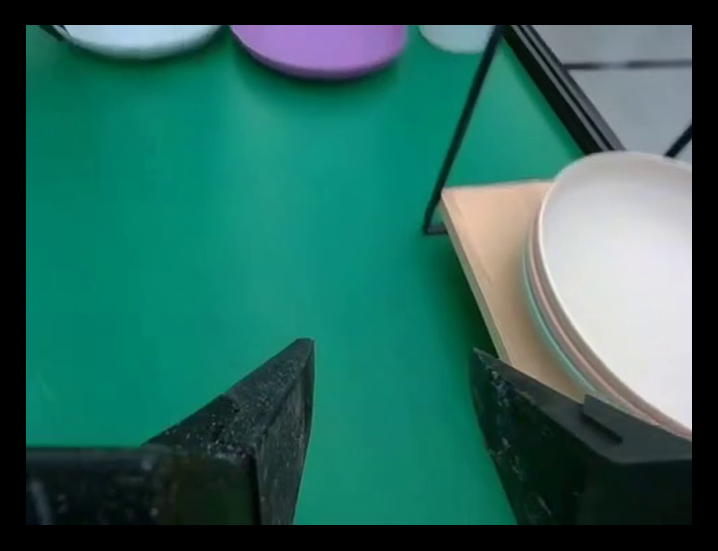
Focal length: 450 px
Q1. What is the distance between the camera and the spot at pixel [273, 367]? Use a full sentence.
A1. From the viewpoint of this photo, the spot at pixel [273, 367] is 8.8 centimetres away.

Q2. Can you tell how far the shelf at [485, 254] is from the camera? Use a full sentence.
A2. The distance between the lens and the shelf at [485, 254] is 31.9 centimetres.

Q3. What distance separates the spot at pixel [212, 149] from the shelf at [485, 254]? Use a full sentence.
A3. The spot at pixel [212, 149] and the shelf at [485, 254] are 25.8 centimetres apart.

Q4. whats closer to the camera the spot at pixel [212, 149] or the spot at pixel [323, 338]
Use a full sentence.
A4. For the spot at pixel [212, 149] versus the spot at pixel [323, 338], closer to the camera is the spot at pixel [323, 338].

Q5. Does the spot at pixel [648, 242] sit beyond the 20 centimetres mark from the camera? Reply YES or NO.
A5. YES

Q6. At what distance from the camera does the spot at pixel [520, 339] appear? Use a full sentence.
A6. The spot at pixel [520, 339] is at a depth of 28.7 centimetres.

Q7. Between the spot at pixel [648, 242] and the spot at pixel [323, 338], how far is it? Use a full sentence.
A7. The actual distance between the spot at pixel [323, 338] and the spot at pixel [648, 242] is close to 22.7 centimetres.

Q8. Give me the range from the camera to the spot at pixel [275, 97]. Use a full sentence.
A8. Relative to the camera, the spot at pixel [275, 97] sits at a depth of 45.3 centimetres.

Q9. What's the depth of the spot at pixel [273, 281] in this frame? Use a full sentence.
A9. The spot at pixel [273, 281] appears at a camera distance of 33.5 centimetres.

